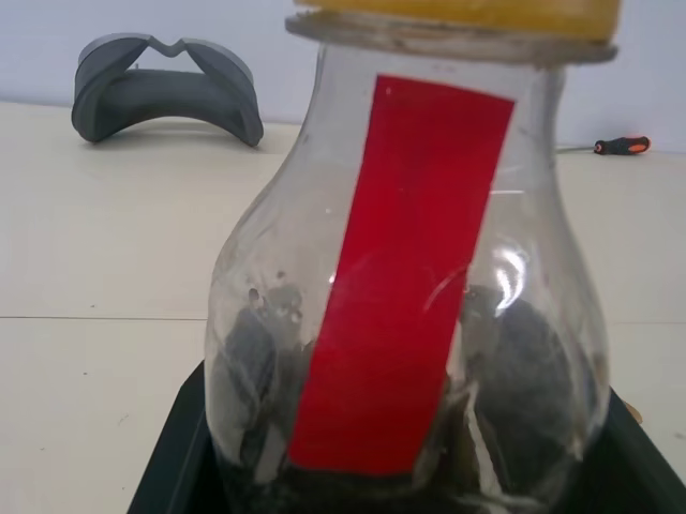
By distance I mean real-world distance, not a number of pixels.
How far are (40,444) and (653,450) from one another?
0.580ft

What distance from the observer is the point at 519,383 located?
101 millimetres

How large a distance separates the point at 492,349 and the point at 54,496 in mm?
142

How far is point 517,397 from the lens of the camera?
0.096m

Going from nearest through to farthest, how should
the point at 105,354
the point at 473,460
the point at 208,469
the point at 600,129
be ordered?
the point at 208,469 → the point at 473,460 → the point at 105,354 → the point at 600,129

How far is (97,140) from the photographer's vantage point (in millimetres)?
394

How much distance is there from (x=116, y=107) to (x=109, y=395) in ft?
1.084

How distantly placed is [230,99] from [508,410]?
38.1cm

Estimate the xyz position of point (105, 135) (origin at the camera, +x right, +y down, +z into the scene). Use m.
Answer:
(-0.227, -0.119, 0.402)

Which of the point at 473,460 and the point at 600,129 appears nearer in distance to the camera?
the point at 473,460

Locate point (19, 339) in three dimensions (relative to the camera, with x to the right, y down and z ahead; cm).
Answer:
(-14.4, 3.6, 18.7)

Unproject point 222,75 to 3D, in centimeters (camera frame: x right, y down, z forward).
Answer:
(-10.7, -16.4, 37.5)

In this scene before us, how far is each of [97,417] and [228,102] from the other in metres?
0.323

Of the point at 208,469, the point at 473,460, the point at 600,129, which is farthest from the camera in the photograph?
the point at 600,129

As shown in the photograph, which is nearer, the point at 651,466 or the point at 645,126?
the point at 651,466

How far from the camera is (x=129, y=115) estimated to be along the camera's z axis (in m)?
0.417

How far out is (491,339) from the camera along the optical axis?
0.119 metres

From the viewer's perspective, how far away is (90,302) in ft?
0.697

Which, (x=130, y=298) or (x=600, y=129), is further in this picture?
(x=600, y=129)

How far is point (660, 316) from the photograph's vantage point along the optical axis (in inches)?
9.75

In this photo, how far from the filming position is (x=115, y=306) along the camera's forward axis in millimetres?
211

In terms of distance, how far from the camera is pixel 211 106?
1.377 ft
